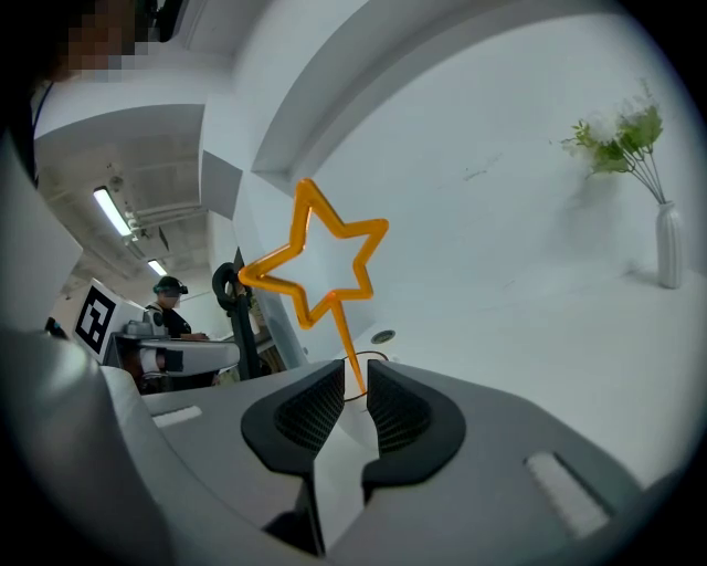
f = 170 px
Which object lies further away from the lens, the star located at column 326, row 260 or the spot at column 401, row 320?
The star located at column 326, row 260
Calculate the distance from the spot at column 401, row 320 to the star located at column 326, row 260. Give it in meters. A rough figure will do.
Approx. 0.34 m
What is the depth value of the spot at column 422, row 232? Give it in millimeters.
Approx. 365 mm
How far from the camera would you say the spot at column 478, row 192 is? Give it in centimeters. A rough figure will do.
Approx. 26 cm
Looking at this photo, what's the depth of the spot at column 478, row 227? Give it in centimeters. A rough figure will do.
Approx. 28 cm
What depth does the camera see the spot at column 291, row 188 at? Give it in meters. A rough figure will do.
Approx. 0.63 m
